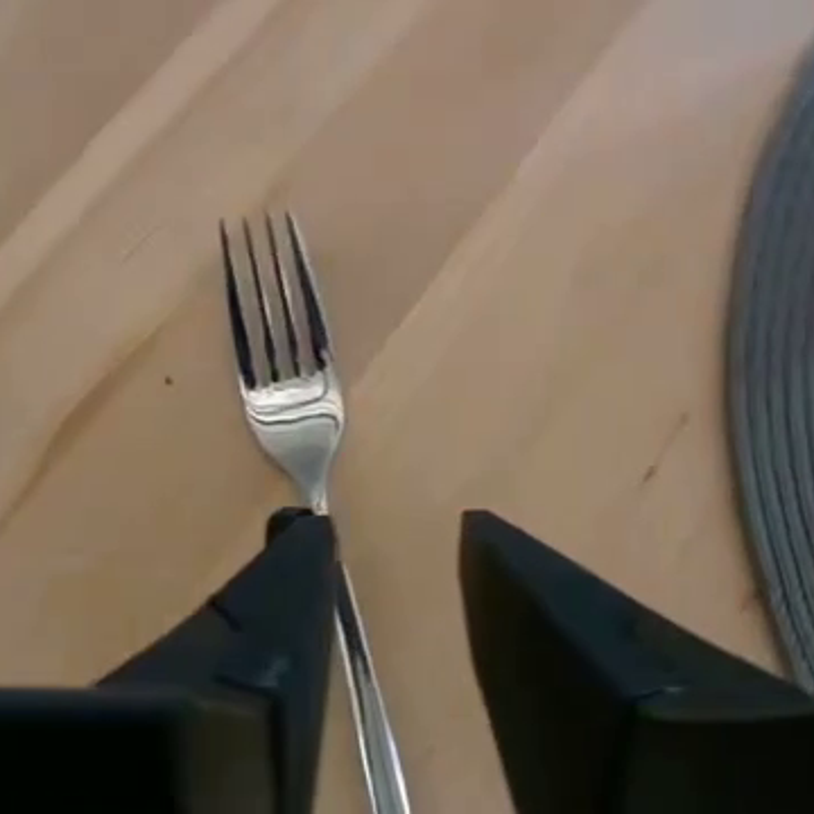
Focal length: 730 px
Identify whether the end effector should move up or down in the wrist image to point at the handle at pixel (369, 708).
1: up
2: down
2: down
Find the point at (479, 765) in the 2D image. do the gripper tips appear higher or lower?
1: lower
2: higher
2: higher
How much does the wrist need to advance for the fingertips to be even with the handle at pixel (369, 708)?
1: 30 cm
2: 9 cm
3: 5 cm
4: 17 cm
3: 5 cm
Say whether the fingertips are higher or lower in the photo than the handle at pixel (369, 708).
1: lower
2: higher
2: higher
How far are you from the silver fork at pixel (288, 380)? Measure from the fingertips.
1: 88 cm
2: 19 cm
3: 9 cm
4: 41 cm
3: 9 cm
